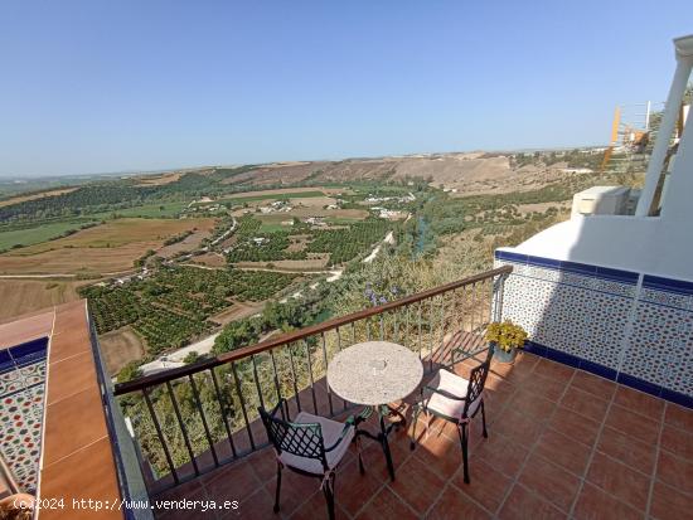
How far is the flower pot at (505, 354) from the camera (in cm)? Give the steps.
Edges: (493, 352), (518, 352)
Physical span ≈ 24.7 cm
Apparent span = 518 − 493 = 25 px
Focal length ≈ 320 px
Distance from the camera = focal length × physical span / apparent span = 320 × 24.7 / 25 = 316.2 cm
